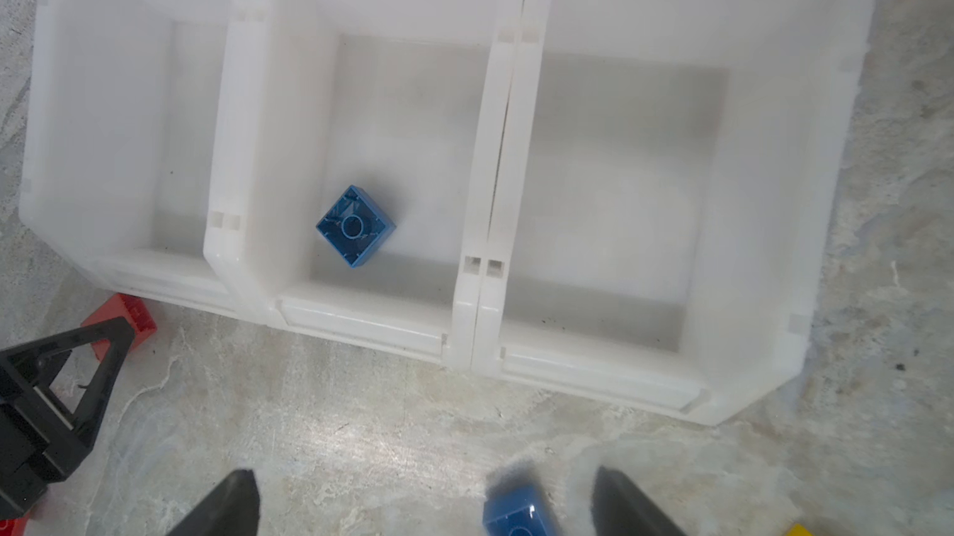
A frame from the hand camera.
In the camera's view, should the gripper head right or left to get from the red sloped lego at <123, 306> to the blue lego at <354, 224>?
Right.
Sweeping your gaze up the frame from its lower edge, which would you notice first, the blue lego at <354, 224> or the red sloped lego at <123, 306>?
The red sloped lego.
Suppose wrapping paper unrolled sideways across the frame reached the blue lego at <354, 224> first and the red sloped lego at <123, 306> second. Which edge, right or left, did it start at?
Right.
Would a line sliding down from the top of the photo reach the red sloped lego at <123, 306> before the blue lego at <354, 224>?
No.
